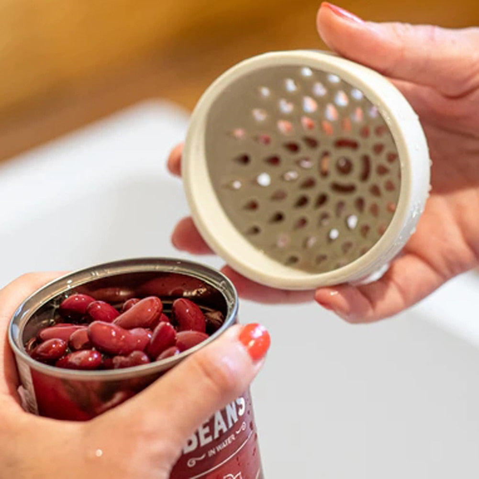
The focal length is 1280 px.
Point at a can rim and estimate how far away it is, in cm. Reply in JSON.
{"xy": [107, 272], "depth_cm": 39.2}
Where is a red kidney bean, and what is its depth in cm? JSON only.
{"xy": [115, 338], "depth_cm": 36.0}
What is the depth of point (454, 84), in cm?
50.5
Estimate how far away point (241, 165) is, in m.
0.532
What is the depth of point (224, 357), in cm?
35.0
